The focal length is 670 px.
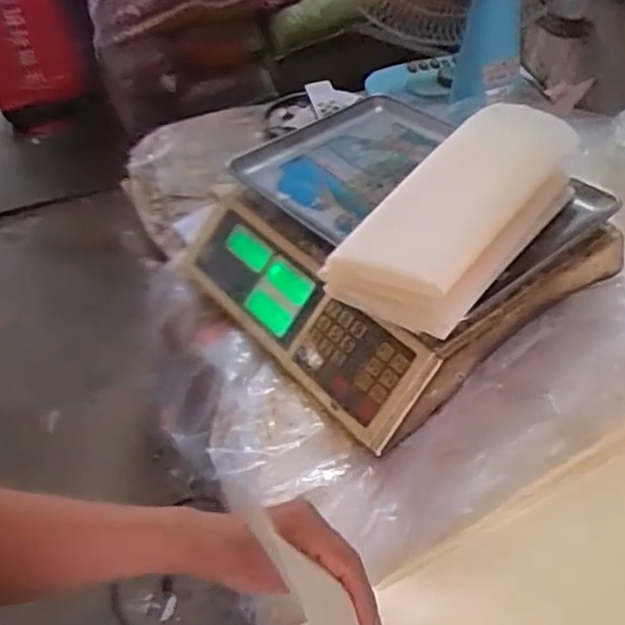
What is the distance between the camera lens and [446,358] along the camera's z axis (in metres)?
0.54

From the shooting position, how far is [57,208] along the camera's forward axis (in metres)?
1.64

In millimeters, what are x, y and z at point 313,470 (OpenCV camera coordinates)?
(1, 132, 560)

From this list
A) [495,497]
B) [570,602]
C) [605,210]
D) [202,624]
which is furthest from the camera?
[202,624]

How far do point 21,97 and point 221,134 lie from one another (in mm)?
1091

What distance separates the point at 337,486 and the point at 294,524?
124mm

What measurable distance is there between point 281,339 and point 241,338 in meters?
0.06

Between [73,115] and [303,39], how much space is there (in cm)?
65.8

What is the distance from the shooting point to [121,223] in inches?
63.62

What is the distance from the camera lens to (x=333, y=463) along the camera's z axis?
56.3cm

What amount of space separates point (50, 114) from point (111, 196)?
351 mm

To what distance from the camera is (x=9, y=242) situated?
161.1 cm

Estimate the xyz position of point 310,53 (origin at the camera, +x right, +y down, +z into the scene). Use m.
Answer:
(-0.006, -0.714, 1.842)

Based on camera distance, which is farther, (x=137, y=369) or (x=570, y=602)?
(x=137, y=369)

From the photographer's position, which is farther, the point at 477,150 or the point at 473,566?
the point at 477,150

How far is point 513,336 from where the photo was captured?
60.3 centimetres

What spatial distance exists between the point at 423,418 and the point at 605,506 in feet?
0.51

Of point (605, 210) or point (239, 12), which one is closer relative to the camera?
point (605, 210)

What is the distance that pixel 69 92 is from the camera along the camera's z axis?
1785 millimetres

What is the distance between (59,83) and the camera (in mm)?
1782

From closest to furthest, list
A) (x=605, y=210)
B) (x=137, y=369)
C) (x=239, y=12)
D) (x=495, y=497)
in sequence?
1. (x=495, y=497)
2. (x=605, y=210)
3. (x=137, y=369)
4. (x=239, y=12)

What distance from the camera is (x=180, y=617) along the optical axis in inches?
37.90

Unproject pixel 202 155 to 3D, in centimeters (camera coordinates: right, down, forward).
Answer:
(-16.2, -23.0, 98.0)
